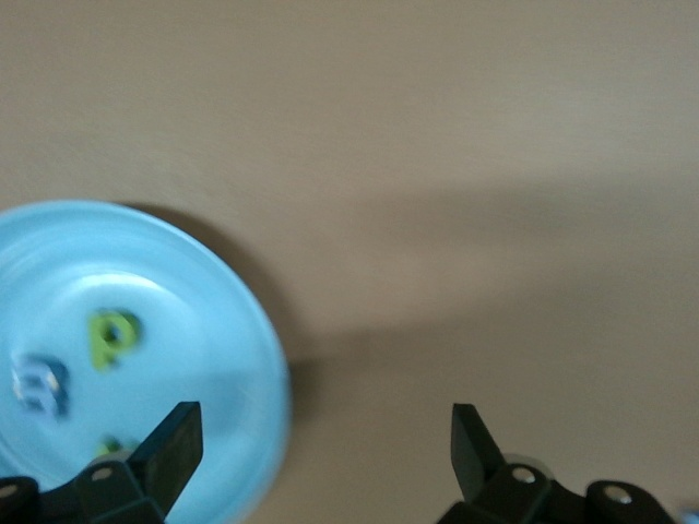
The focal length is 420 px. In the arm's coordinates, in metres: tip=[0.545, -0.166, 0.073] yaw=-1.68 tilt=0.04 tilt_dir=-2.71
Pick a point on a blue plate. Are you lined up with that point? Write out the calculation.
Blue plate: pixel (76, 259)
Going straight down, the gripper lands at: (332, 356)
Error right in the image ≈ -0.137 m
Error up in the image ≈ 0.060 m
Image right, in the arm's axes = (cos(yaw), sin(yaw)) = (cos(-1.68), sin(-1.68)) = (-0.109, -0.994)
Image up, in the arm's axes = (-sin(yaw), cos(yaw)) = (0.994, -0.109)
Move = error right · image right + error up · image up = -0.137 · (-0.109, -0.994) + 0.060 · (0.994, -0.109) = (0.075, 0.130) m
Target = tip + move = (0.545, -0.166) + (0.075, 0.130) = (0.620, -0.036) m
Distance to move = √(0.075² + 0.130²) = 0.150 m
Lined up (within 0.02 m)? 0.150 ≥ 0.02, so no
